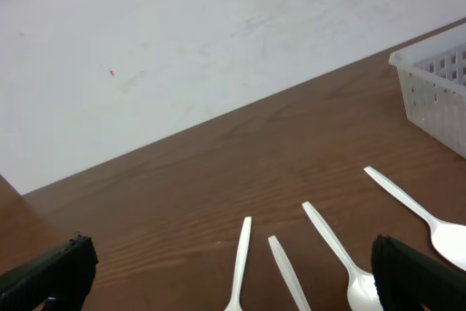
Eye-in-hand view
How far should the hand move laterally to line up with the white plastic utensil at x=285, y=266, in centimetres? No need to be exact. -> Roughly 5 centimetres to the right.
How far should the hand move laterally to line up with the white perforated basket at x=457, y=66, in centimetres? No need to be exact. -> Roughly 27 centimetres to the right.
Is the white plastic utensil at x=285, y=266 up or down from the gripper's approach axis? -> Move the gripper down.
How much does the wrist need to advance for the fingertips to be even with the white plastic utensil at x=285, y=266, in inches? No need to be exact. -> 5 inches or so.
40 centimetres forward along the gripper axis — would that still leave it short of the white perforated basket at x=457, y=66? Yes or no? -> No.
